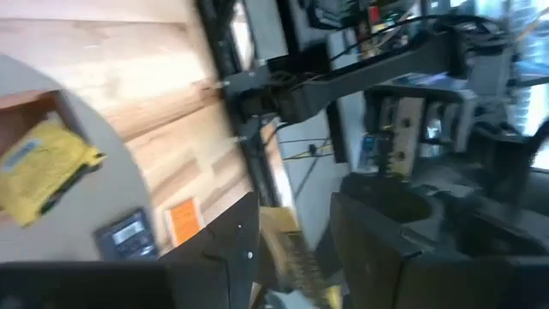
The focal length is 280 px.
Say the depth of pixel (168,45).
A. 157.0 cm B. 41.1 cm C. 80.3 cm
Answer: B. 41.1 cm
Give the depth of pixel (153,76) relative to the camera.
A. 56.3 cm B. 83.6 cm C. 37.9 cm
Answer: C. 37.9 cm
How far back from the lens is pixel (99,143)?
A. 17.1 cm B. 30.0 cm
Answer: B. 30.0 cm
Looking at this photo, would you say pixel (450,210) is nearer to the camera than pixel (118,189)?
A. Yes B. No
Answer: A. Yes
For this image, determine the depth of pixel (171,97).
A. 81.7 cm B. 40.7 cm C. 20.3 cm D. 163.8 cm
Answer: B. 40.7 cm
How far from pixel (99,143) is pixel (118,189)?
A. 5.5 cm B. 2.5 cm
Answer: A. 5.5 cm
Give the 3D distance separating pixel (450,210) and pixel (153,76).
A. 73.9 cm B. 52.5 cm C. 37.3 cm D. 104.0 cm
Answer: C. 37.3 cm
